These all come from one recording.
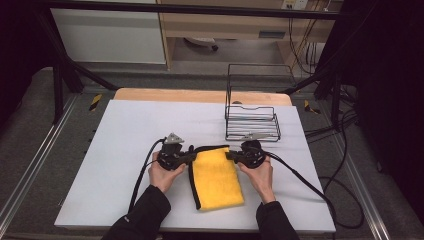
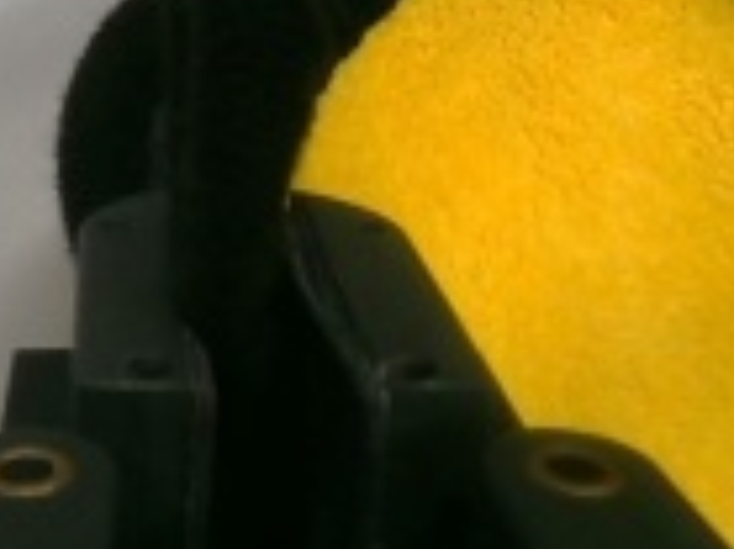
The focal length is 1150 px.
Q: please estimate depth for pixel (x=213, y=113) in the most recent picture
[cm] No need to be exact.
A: 7
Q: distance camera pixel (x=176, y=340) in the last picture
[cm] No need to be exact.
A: 8
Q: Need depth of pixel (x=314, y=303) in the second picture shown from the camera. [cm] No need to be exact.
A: 8
